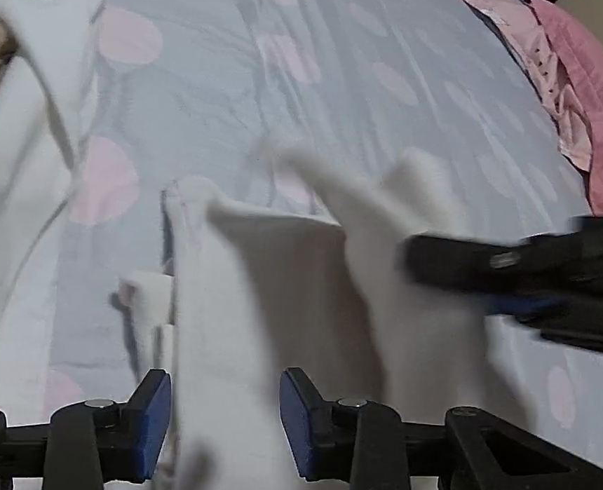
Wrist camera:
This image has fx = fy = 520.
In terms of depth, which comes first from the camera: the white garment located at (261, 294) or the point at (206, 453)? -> The point at (206, 453)
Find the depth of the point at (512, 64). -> 109.4 centimeters
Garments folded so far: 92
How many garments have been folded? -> 92 garments
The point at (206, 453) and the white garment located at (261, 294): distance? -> 8.3 centimeters
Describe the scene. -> A robot gripper with black and blue fingers is over white fabric lying on a grey sheet with pale pink dots. Another dark gripper reaches in from the right and appears to be holding part of the white fabric, which is blurred. More white cloth lies at the left, and pink fabric is at the upper right.
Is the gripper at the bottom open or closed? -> Open
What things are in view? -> White cloth, dotted sheet, pink fabric, robot grippers
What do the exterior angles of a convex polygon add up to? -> Taking one at each vertex, they add up to 360 degrees.
